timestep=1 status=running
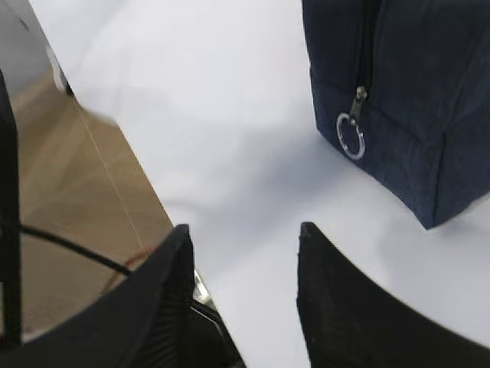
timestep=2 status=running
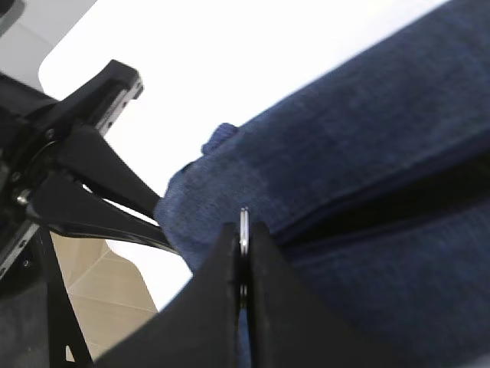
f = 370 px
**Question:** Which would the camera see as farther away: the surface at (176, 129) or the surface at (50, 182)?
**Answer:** the surface at (176, 129)

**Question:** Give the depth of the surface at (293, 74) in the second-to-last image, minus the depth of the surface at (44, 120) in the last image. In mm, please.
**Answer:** 177 millimetres

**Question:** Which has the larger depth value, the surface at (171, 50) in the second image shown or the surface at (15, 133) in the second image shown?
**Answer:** the surface at (171, 50) in the second image shown

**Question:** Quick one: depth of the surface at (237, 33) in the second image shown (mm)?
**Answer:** 448 millimetres

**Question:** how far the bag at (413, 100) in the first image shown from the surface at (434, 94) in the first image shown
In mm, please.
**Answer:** 13 millimetres

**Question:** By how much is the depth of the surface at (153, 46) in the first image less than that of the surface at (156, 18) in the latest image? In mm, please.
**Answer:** 97 millimetres

